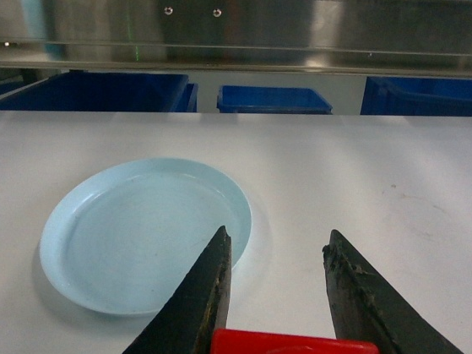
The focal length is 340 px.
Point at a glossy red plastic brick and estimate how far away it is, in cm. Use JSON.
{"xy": [290, 344], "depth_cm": 6.2}
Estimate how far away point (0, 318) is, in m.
0.247
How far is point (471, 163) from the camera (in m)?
0.459
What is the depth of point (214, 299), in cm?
7.3
